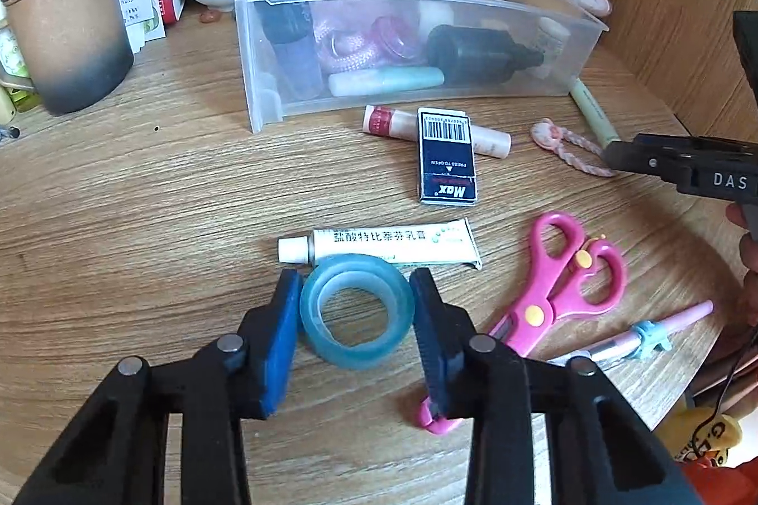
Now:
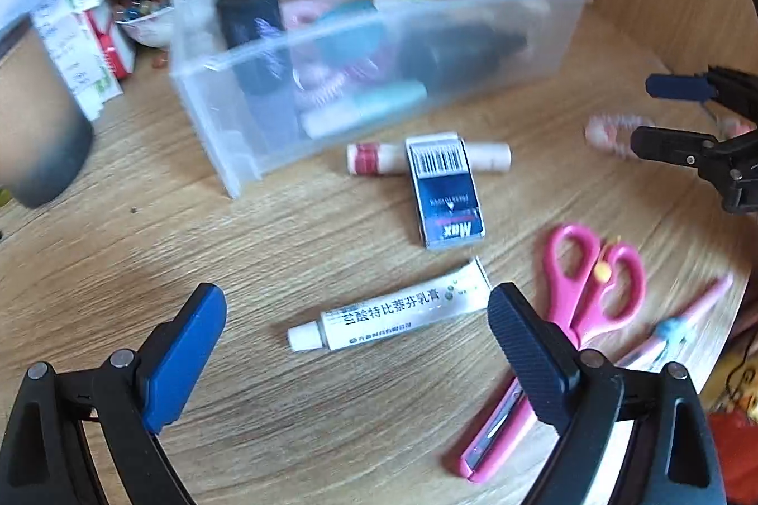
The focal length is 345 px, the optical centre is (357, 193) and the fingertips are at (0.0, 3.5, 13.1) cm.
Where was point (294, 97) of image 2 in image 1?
[327, 60]
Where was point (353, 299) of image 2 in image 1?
[345, 227]
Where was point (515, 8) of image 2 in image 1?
[537, 25]
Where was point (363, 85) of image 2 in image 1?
[391, 61]
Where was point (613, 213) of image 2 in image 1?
[601, 217]
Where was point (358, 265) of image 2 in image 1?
[355, 204]
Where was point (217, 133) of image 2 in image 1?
[260, 65]
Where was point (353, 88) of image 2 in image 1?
[381, 62]
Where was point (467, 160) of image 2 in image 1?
[470, 134]
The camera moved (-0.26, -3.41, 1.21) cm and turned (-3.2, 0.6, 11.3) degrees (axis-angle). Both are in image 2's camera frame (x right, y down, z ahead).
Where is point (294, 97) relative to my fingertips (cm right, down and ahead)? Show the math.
In image 1: (327, 60)
Lens distortion: too large to triangulate
Depth ≈ 14.5 cm
Right of the camera ≈ -2.8 cm
Down from the camera ≈ -4.2 cm
From the fingertips = (right, down, depth) − fingertips = (-2.8, -4.2, 14.5) − (0.0, 3.5, 13.1) = (-2.8, -7.7, 1.4) cm
Between the fingers? no
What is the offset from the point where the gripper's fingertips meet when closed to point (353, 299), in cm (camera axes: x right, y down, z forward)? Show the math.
In image 1: (345, 227)
Lens distortion: small
Corrected for the turn = (345, 227) rotated by (3.2, -0.6, -11.3) degrees = (346, 210)
Disparity in y = 210 − 299 = -89 px
Pixels from centre = 210 − 193 = 17 px
Depth = (focal length × move down − pixels from centre × move ahead) ÷ disparity = (345 × (-3.41) − 17 × 1.21) ÷ (-89) = (-1176.45 − 20.57) ÷ (-89) = -1197.02 ÷ (-89) = 13.4 cm
Right of the camera ≈ -0.2 cm
Down from the camera ≈ 4.3 cm
From the fingertips = (right, down, depth) − fingertips = (-0.2, 4.3, 13.4) − (0.0, 3.5, 13.1) = (-0.2, 0.8, 0.3) cm
Between the fingers? yes
